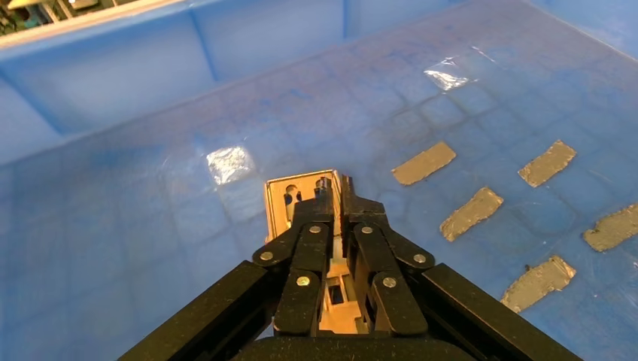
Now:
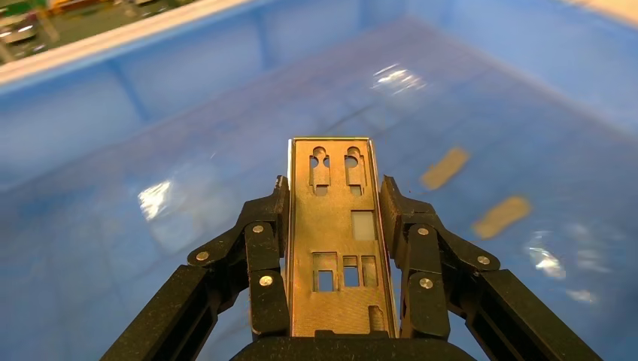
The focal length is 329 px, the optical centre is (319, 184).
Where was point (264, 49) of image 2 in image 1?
[345, 15]
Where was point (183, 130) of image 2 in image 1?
[255, 95]
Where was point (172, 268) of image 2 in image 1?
[239, 238]
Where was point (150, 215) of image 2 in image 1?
[218, 178]
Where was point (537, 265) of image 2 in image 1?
out of view
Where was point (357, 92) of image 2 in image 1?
[444, 70]
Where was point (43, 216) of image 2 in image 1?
[112, 168]
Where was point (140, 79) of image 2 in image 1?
[217, 35]
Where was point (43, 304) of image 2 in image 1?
[110, 257]
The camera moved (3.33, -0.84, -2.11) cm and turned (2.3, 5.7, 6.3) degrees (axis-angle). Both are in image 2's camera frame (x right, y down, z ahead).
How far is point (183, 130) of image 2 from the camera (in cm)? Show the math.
Match in image 1: (255, 95)
Lens distortion: small
With the camera's turn undone = (255, 95) rotated by (-2.3, -5.7, -6.3) degrees = (212, 116)
Disparity in x = 212 - 183 = 29 px
Pixels from centre = 212 - 319 = -107 px
Depth = (focal length * move right - pixels from centre * move ahead) / disparity = (329 * 3.33 - (-107) * (-2.11)) / 29 = (1095.57 - 225.77) / 29 = 869.8 / 29 = 30.0 cm
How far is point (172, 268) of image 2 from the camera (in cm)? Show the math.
Match in image 1: (239, 238)
Lens distortion: small
With the camera's turn undone = (239, 238) rotated by (-2.3, -5.7, -6.3) degrees = (210, 264)
Disparity in x = 210 - 172 = 38 px
Pixels from centre = 210 - 319 = -109 px
Depth = (focal length * move right - pixels from centre * move ahead) / disparity = (329 * 3.33 - (-109) * (-2.11)) / 38 = (1095.57 - 229.99) / 38 = 865.58 / 38 = 22.8 cm
